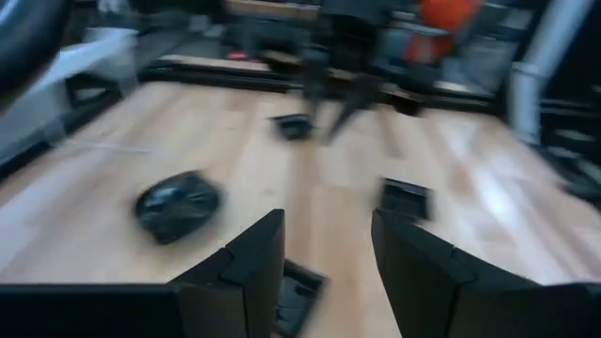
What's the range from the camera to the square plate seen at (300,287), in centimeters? Estimated at 25.4 centimeters.
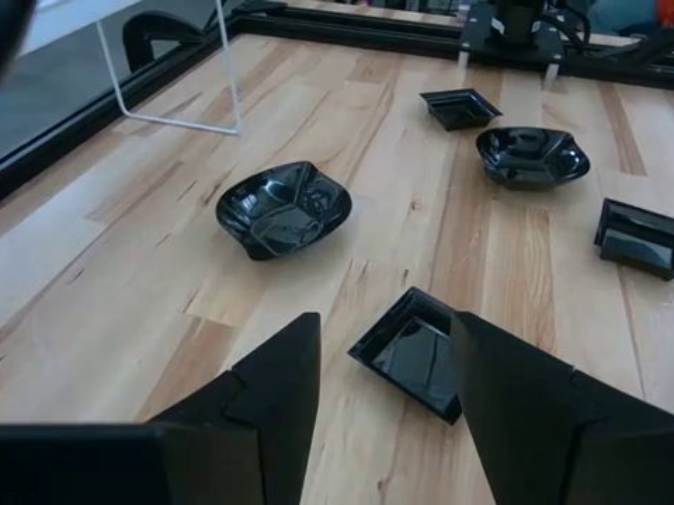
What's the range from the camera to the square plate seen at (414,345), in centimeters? Estimated at 24.7 centimeters.
